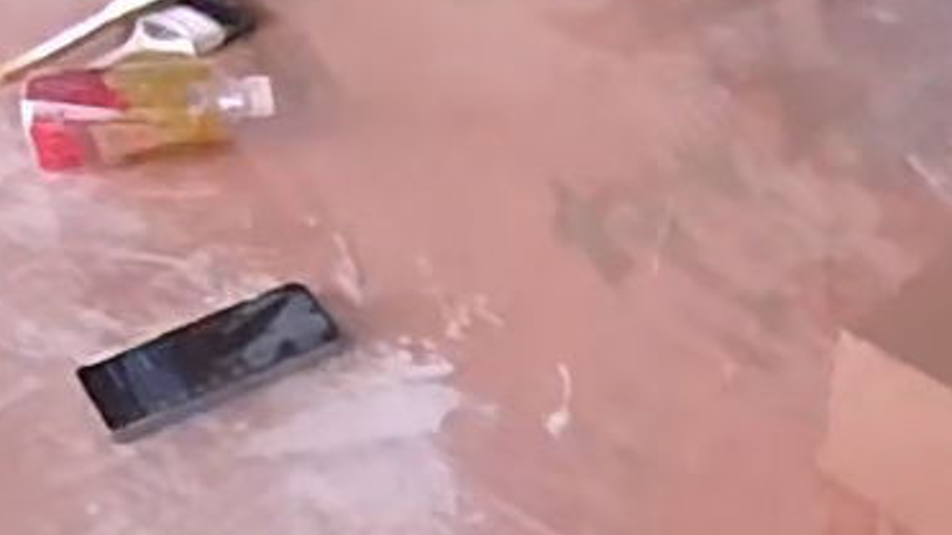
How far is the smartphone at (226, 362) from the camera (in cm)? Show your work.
Edge pixels: (94, 408), (331, 311)
True span across the line of sight ≈ 16.4 cm
Apparent span = √((331 − 94)² + (408 − 311)²) = 256 px
Focal length ≈ 1460 px
Depth = focal length × true span ÷ apparent span = 1460 × 16.4 ÷ 256 = 93.5 cm
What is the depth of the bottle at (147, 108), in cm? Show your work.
Edge pixels: (20, 127), (274, 92)
True span across the line of sight ≈ 19.2 cm
Apparent span = √((274 − 20)² + (127 − 92)²) = 256 px
Depth = focal length × true span ÷ apparent span = 1460 × 19.2 ÷ 256 = 109.5 cm
